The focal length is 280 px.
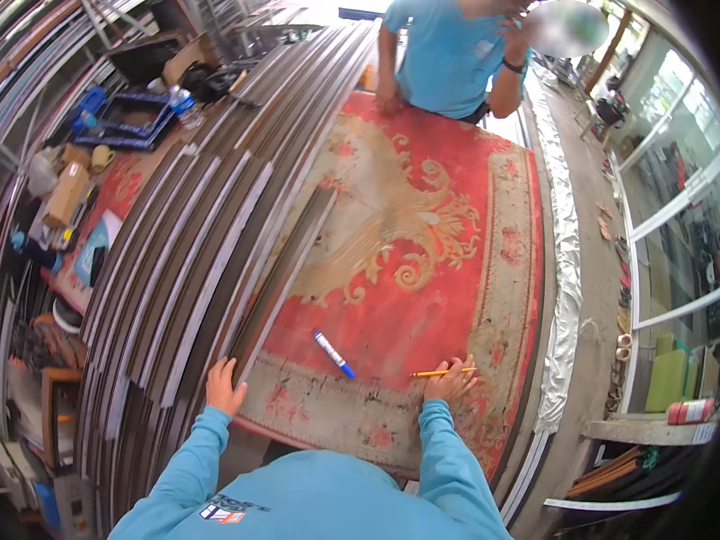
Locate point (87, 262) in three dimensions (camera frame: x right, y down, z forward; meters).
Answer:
(-0.995, -0.014, 0.642)

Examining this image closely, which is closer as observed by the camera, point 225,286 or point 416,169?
point 225,286

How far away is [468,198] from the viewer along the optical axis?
2.706 feet

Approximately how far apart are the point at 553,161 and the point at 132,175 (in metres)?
2.986

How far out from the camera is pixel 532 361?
52.20 inches

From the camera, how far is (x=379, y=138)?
2.875 feet

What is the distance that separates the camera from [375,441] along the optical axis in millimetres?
593

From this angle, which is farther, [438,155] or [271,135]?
[438,155]

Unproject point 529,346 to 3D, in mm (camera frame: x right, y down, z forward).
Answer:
(508, 228, 687)

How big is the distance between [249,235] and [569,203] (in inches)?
91.42

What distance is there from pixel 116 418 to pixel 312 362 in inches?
23.61

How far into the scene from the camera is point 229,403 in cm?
48.9

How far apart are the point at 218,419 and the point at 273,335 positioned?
271 mm

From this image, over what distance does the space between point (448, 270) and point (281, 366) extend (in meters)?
0.510

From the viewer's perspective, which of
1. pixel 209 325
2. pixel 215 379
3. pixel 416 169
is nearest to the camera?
pixel 215 379

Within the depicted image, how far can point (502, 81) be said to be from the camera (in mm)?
523

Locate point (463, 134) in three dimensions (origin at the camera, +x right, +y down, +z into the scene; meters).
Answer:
(0.407, -0.502, 0.904)

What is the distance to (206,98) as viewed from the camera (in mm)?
816

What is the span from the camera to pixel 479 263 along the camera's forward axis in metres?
0.759

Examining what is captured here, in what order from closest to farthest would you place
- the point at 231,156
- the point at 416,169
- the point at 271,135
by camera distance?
the point at 231,156, the point at 271,135, the point at 416,169

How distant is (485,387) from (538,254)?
450mm

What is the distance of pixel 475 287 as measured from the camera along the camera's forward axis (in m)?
0.732

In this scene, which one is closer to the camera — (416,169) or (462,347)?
(462,347)
